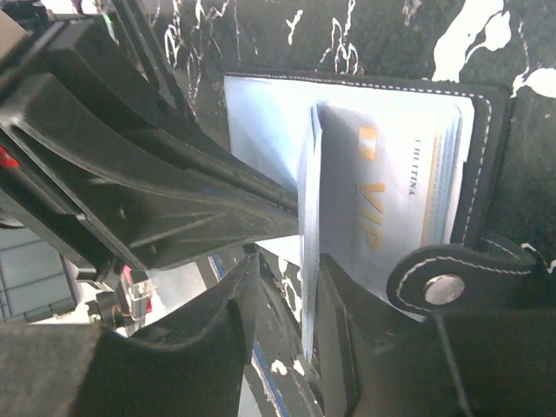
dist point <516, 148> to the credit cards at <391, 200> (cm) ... 4
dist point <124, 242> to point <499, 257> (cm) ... 14
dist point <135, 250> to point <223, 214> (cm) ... 4
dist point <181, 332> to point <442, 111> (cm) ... 9
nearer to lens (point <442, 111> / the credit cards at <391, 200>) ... point <442, 111>
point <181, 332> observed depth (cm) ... 8
